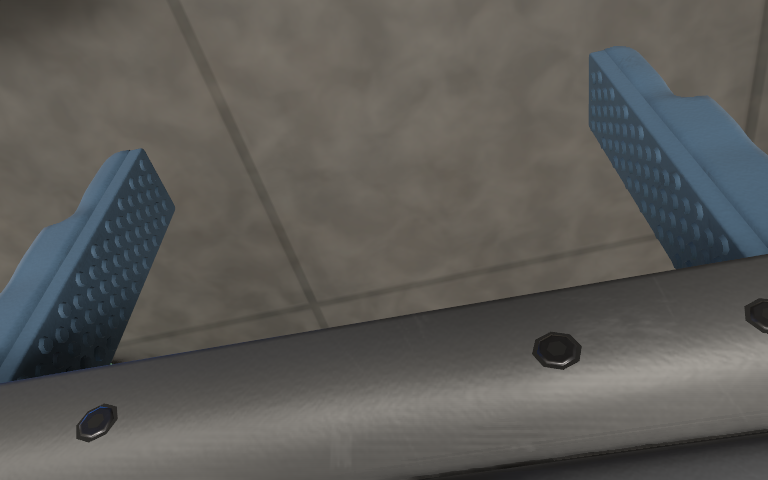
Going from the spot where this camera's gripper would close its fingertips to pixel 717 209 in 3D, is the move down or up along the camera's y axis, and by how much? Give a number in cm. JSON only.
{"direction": "down", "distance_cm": 2.2}

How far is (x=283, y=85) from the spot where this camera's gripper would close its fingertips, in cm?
42.8

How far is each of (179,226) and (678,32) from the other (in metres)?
0.533

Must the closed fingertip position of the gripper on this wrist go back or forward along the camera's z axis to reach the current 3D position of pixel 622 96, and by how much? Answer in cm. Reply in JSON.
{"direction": "back", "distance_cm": 3.0}

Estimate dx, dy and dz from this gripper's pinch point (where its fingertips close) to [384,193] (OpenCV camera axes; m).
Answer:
(0.005, -0.023, 0.482)

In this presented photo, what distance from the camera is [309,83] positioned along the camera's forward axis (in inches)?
21.71

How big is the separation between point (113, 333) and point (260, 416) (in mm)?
76

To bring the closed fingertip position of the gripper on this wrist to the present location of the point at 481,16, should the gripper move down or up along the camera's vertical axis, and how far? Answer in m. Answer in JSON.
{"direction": "up", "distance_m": 0.169}

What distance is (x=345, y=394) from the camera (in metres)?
0.061

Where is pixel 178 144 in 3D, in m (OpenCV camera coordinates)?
(-0.204, -0.095, 0.588)

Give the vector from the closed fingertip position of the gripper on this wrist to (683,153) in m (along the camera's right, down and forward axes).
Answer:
(0.056, 0.012, -0.049)

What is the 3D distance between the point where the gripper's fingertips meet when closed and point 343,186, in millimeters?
477

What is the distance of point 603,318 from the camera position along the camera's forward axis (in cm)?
6.2

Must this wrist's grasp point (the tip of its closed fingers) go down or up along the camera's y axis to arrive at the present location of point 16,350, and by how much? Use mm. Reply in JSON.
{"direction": "down", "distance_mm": 45}

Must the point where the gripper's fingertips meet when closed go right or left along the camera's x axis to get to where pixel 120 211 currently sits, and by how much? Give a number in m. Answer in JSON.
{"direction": "left", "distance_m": 0.055}

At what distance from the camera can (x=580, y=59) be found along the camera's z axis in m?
0.545

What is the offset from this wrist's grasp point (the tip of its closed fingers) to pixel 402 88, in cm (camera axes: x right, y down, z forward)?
(2.2, -11.6, 40.7)

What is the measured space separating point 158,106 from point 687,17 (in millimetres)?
489

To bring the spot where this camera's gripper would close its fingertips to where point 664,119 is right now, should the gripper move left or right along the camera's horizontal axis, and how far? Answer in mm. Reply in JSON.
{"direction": "right", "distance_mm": 56}

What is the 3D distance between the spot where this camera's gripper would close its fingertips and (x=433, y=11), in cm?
40.4
